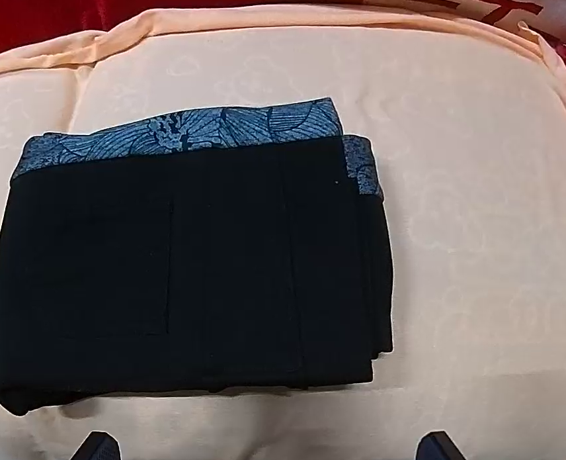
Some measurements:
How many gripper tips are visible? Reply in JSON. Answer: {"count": 2}
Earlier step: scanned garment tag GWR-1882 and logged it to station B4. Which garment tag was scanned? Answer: The scanned garment tag was GWR-1882.
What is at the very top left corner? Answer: It is a piece of red fabric.
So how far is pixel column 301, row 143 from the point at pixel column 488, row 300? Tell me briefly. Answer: Estimated: 8.1 in.
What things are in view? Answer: A folded black cloth item with a blue patterned band, a pale peach cloth under it, some red fabric behind, and two dark gripper tips.
